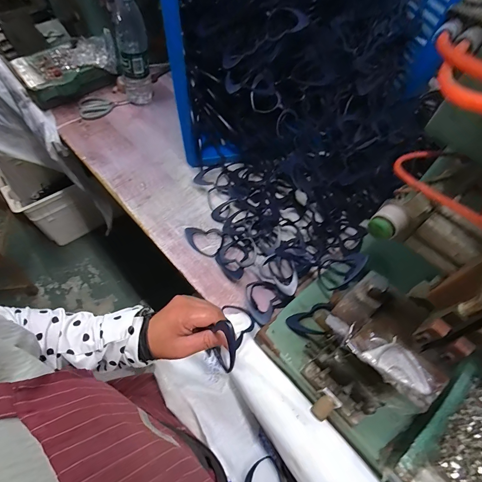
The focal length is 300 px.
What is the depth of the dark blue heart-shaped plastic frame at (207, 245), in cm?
55.8
